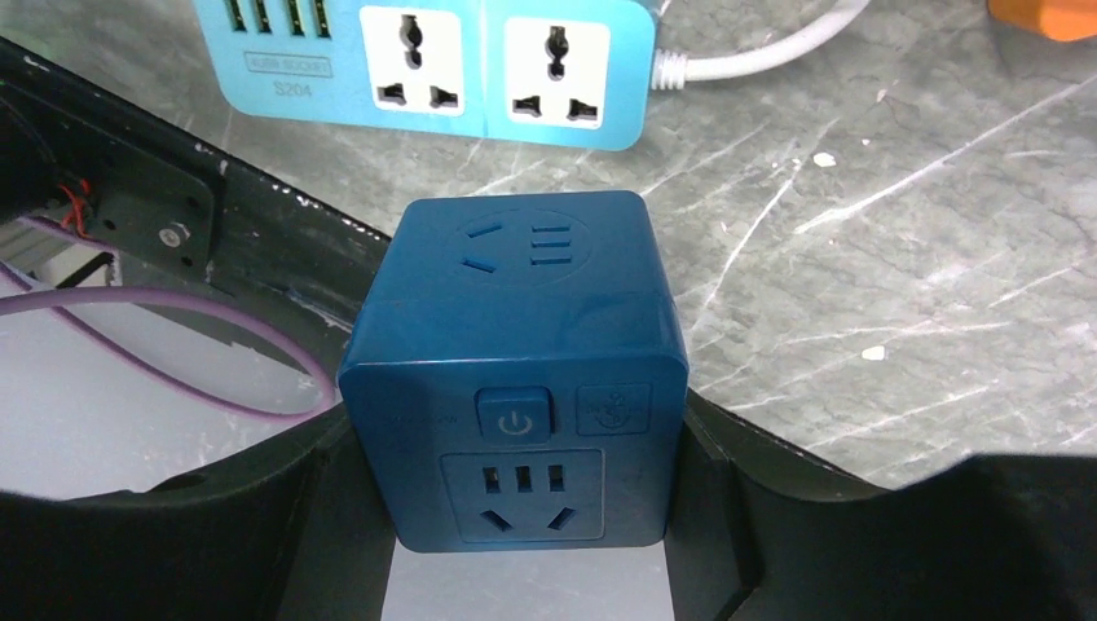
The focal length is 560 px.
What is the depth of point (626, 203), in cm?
12.9
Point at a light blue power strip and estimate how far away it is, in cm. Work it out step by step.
Position in the image: (287, 44)
Edges: (217, 75), (650, 75)
Span in the image = 650 - 217 = 433 px
Real span ≈ 15.7 cm
Depth = focal length * real span / span in the image = 560 * 15.7 / 433 = 20.3 cm
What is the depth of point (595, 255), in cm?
11.3
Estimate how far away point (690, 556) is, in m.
0.104
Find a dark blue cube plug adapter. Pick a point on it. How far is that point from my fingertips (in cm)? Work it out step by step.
Where the fingertips would meet: at (536, 378), depth ≈ 14.9 cm
Dark blue cube plug adapter: at (512, 374), depth ≈ 9.3 cm
Ahead = object depth - fingertip depth = 9.3 - 14.9 = -5.6 cm
Right of the fingertips ≈ -0.2 cm
Down from the fingertips ≈ -0.8 cm
Total distance = sqrt(ahead^2 + right^2 + down^2) = sqrt((-5.6)^2 + (-0.2)^2 + (-0.8)^2) = 5.7 cm
